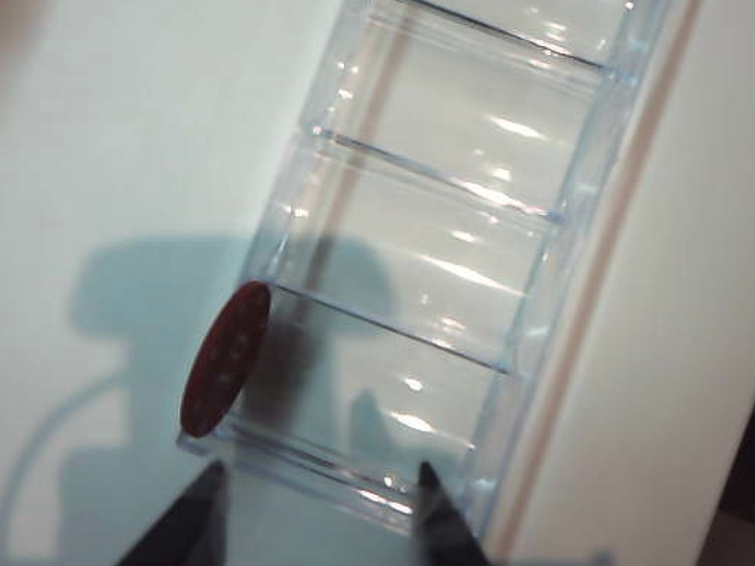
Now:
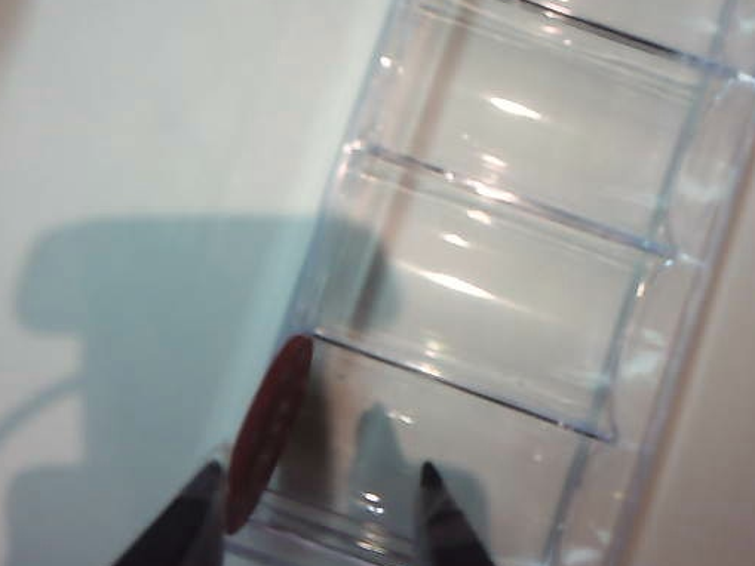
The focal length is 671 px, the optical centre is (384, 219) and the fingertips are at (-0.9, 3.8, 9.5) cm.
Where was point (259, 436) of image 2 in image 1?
[219, 354]
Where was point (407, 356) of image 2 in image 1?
[353, 304]
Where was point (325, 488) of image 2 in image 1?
[282, 415]
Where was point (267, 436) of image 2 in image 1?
[227, 358]
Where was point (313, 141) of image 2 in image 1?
[278, 124]
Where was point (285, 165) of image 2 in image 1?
[253, 145]
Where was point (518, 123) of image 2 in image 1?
[450, 114]
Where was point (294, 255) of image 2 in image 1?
[259, 219]
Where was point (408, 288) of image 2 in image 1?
[355, 249]
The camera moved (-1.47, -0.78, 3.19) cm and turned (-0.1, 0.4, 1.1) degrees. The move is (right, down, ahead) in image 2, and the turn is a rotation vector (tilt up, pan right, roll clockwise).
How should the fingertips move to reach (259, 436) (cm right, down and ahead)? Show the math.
In image 1: (219, 354)
Lens distortion: small
Corrected for the turn = (219, 354) rotated by (0.1, -0.4, -1.1) degrees = (217, 356)
Disparity in y = 356 − 436 = -80 px
Pixels from centre = 356 − 219 = 137 px
Depth = (focal length × move down − pixels from centre × move ahead) ÷ disparity = (671 × (-0.78) − 137 × 3.19) ÷ (-80) = (-523.38 − 437.03) ÷ (-80) = -960.41 ÷ (-80) = 12.0 cm
Right of the camera = (x − centre x) × depth ÷ focal length = (259 − 384) × 12.0 ÷ 671 = -2.2 cm
Down from the camera = (y − centre y) × depth ÷ focal length = (436 − 219) × 12.0 ÷ 671 = 3.9 cm
Offset = (right, down, depth) − fingertips = (-2.2, 3.9, 12.0) − (-0.9, 3.8, 9.5) = (-1.3, 0.1, 2.5) cm
Would closing now pinch that exact spot? no
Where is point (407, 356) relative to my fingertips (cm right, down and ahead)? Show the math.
In image 1: (353, 304)
Lens distortion: small
Corrected for the turn = (353, 304) rotated by (0.1, -0.4, -1.1) degrees = (350, 303)
Disparity in x = 350 − 407 = -57 px
Pixels from centre = 350 − 384 = -34 px
Depth = (focal length × move right − pixels from centre × move ahead) ÷ disparity = (671 × (-1.47) − (-34) × 3.19) ÷ (-57) = (-986.37 − (-108.46)) ÷ (-57) = -877.91 ÷ (-57) = 15.4 cm
Right of the camera = (x − centre x) × depth ÷ focal length = (407 − 384) × 15.4 ÷ 671 = 0.5 cm
Down from the camera = (y − centre y) × depth ÷ focal length = (356 − 219) × 15.4 ÷ 671 = 3.1 cm
Offset = (right, down, depth) − fingertips = (0.5, 3.1, 15.4) − (-0.9, 3.8, 9.5) = (1.4, -0.7, 5.9) cm
Would closing now pinch that exact spot? no
